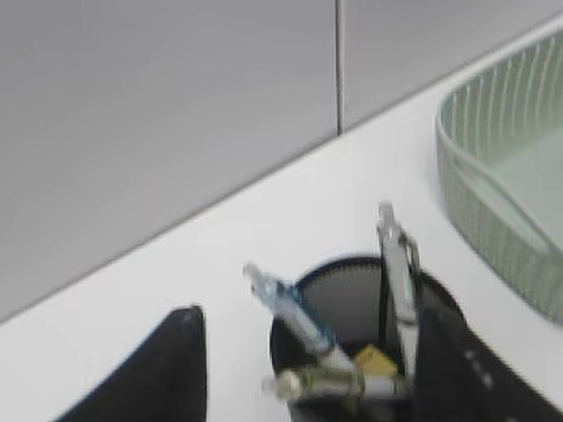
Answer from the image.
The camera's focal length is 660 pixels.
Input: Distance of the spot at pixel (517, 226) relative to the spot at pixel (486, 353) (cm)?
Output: approx. 27.8 centimetres
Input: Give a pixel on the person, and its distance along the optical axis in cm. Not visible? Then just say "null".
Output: null
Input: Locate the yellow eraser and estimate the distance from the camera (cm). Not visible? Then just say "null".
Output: (371, 360), 33.5 centimetres
